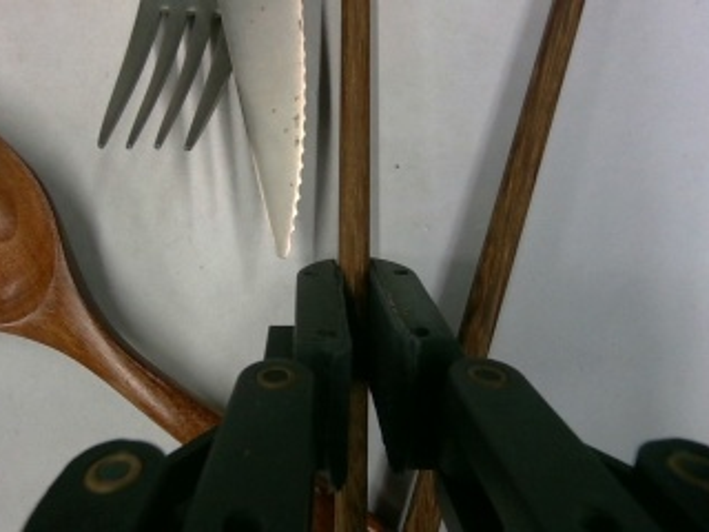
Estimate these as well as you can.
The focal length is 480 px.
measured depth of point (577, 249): 11.4 cm
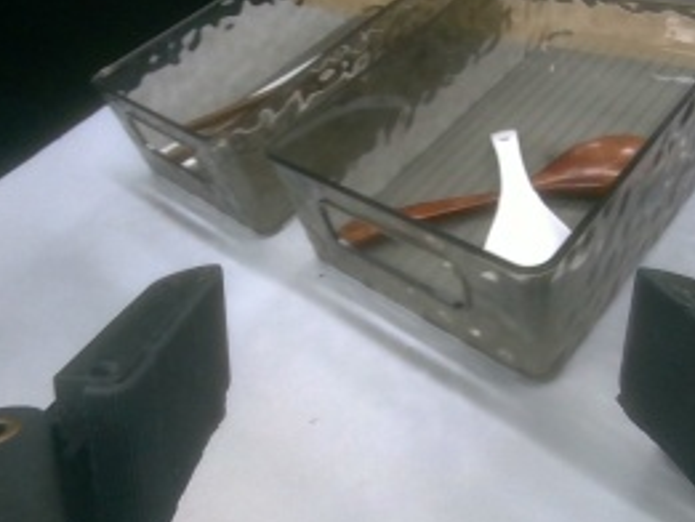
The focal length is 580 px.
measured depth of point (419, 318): 28.1 cm
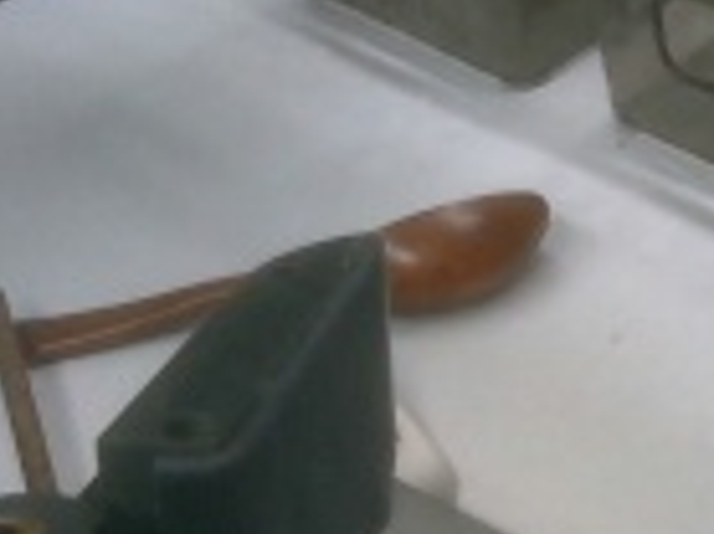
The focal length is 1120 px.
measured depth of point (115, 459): 7.3 cm
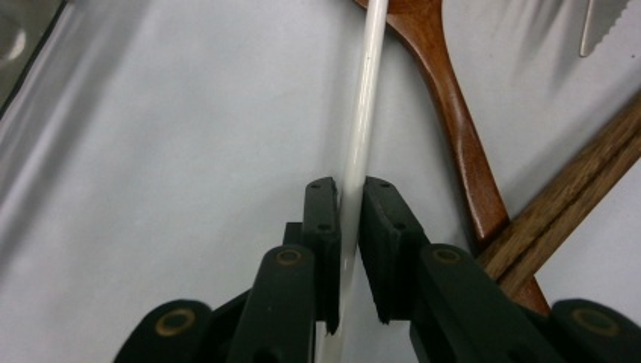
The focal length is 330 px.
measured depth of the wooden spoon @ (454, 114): 10.2 cm
